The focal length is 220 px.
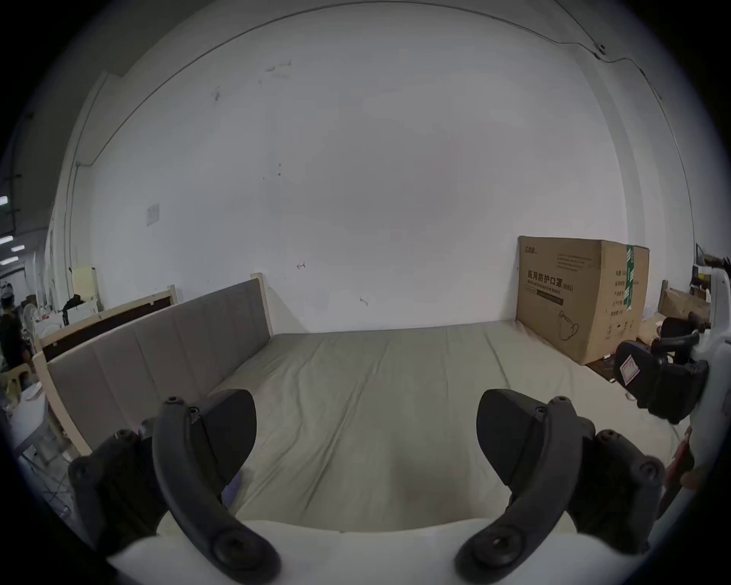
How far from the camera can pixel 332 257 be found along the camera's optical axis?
3.717ft

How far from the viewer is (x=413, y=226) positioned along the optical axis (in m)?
1.07

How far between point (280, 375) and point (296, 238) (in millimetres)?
716

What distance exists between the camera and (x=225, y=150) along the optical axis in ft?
3.33

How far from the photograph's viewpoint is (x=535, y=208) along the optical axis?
3.192 feet

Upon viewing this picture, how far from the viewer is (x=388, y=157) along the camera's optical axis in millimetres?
992

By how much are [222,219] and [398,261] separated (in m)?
1.11

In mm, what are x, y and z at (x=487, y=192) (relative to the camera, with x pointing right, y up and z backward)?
(671, 556, -988)

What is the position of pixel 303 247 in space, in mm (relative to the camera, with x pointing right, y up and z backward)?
(-341, 250, -1132)

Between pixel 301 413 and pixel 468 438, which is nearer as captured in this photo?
pixel 468 438

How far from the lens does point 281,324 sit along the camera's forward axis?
1242mm

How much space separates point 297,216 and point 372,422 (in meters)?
1.04

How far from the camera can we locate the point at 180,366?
1.742 feet

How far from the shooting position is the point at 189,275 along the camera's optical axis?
122.6 centimetres

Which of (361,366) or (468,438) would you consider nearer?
(468,438)

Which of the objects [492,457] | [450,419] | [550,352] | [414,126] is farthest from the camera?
[414,126]

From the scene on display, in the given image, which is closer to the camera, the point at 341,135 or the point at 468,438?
the point at 468,438

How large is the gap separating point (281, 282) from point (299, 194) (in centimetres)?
50.5

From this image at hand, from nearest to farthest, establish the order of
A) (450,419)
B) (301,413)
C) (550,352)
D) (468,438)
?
(468,438) → (450,419) → (301,413) → (550,352)

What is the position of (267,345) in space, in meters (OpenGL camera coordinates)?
(-0.528, -0.278, -1.073)

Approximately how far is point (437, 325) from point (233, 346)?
105.4 centimetres

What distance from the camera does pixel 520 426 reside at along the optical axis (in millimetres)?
55

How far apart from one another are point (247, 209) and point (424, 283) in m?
1.11
